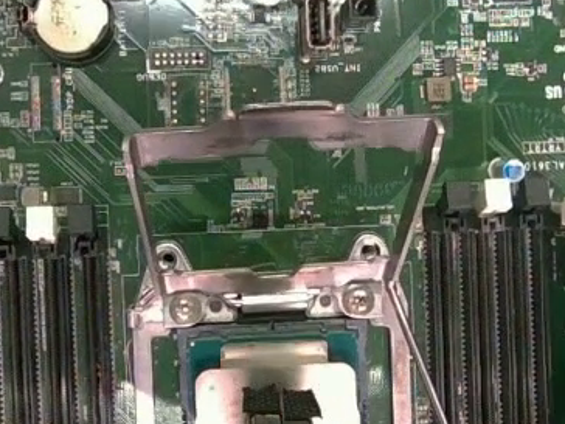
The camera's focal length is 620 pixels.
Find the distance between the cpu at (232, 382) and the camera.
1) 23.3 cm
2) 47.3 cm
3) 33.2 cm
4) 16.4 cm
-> 4
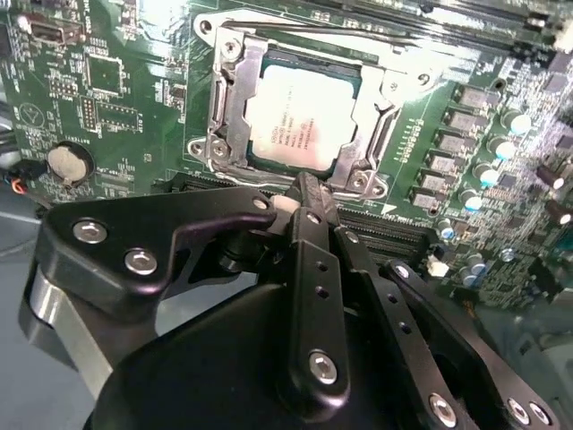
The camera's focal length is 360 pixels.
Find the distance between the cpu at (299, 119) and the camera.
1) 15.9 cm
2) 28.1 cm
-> 1
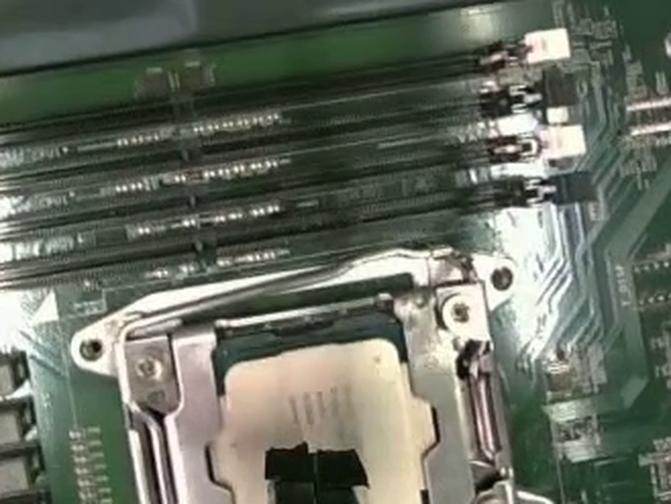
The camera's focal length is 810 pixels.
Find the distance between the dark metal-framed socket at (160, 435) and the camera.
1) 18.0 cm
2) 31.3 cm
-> 1
